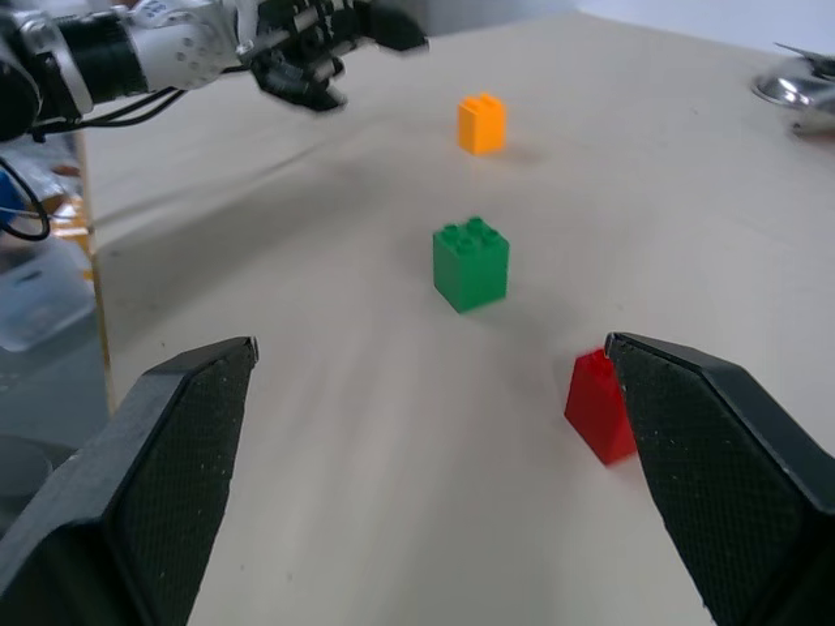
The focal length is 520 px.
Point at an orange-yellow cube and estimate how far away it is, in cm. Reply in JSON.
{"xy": [483, 120], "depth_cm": 44.1}
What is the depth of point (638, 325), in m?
0.272
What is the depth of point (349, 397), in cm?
25.2
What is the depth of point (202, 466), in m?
0.075
